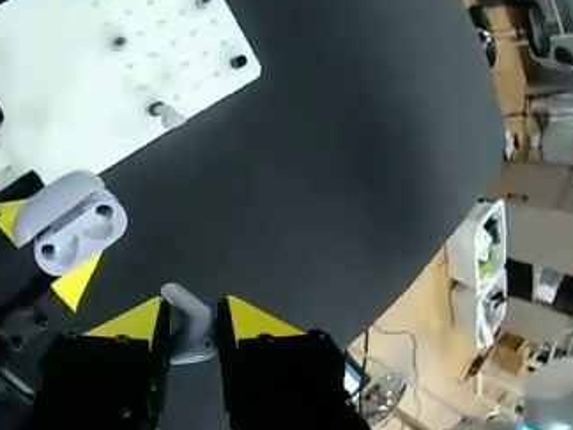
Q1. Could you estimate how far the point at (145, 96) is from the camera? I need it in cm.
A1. about 26 cm

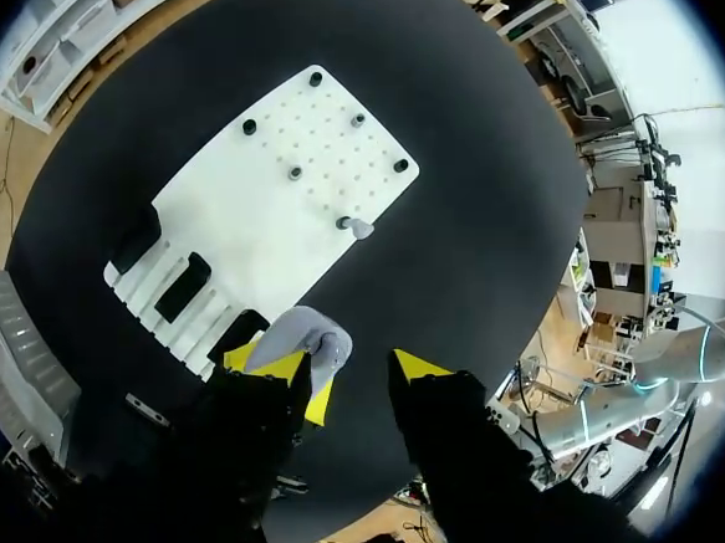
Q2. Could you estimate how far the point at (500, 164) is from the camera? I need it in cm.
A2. about 29 cm

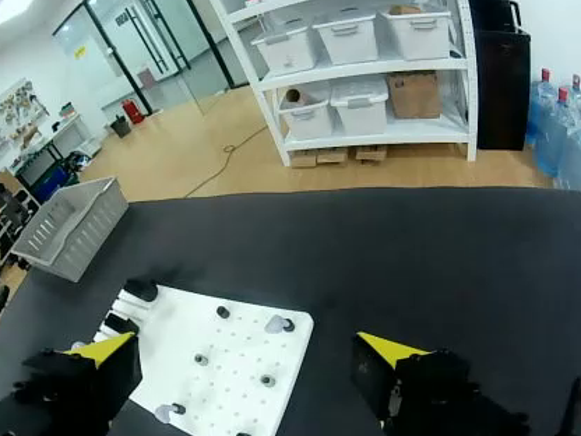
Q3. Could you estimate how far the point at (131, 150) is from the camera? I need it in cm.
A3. about 314 cm

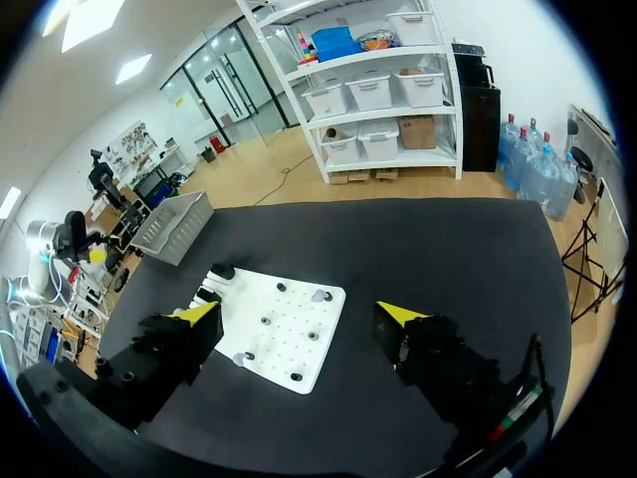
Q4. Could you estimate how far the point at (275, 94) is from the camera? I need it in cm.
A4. about 293 cm

